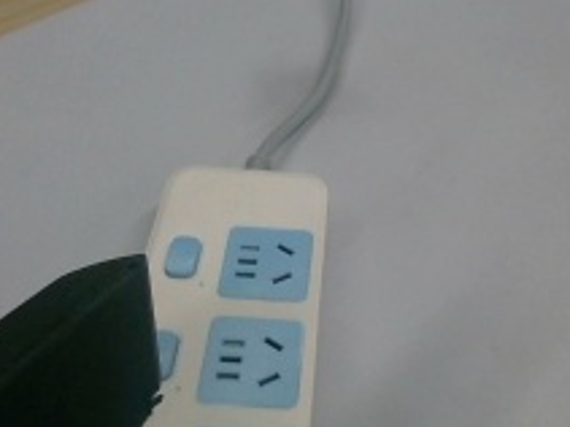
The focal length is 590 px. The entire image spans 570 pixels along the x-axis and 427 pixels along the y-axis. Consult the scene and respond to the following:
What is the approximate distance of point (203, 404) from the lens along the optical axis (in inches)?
8.02

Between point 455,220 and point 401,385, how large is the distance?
3.64 inches

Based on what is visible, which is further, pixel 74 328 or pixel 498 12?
pixel 498 12

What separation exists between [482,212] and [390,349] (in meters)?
0.092

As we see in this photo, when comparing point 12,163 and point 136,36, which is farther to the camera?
point 136,36

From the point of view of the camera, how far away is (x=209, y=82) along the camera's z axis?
350 mm

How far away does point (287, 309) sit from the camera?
0.225 meters

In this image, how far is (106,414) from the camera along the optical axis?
0.078m

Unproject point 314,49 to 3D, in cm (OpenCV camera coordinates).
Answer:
(2.0, -10.1, 36.9)

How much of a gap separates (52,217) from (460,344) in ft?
0.641

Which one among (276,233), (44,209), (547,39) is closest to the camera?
(276,233)

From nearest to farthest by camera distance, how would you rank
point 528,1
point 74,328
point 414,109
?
point 74,328 → point 414,109 → point 528,1

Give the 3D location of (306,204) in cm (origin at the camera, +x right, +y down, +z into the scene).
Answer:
(1.0, -0.4, 25.6)

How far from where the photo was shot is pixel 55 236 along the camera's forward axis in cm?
28.6

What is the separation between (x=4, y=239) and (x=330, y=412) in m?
0.167

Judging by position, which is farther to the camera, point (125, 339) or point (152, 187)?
point (152, 187)

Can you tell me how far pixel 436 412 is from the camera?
0.227 m

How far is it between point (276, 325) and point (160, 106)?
16.6cm

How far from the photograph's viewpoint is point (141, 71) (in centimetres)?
35.7

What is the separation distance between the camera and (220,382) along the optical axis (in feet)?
0.683

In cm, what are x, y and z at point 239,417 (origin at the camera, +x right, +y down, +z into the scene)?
(-1.5, 6.9, 20.1)

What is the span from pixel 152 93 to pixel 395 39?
15.3 cm

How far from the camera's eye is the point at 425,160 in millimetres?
310
